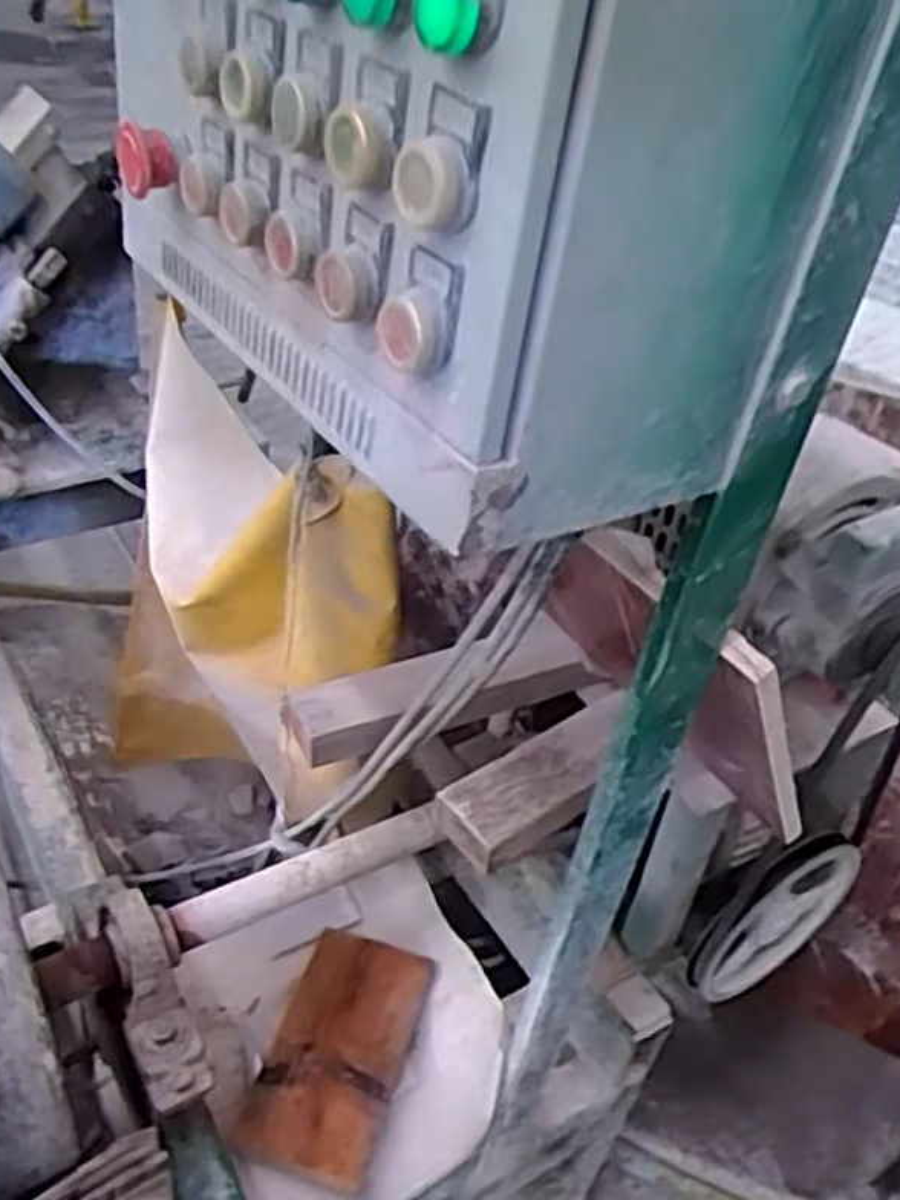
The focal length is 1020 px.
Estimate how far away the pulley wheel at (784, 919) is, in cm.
101.9
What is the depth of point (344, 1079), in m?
0.988
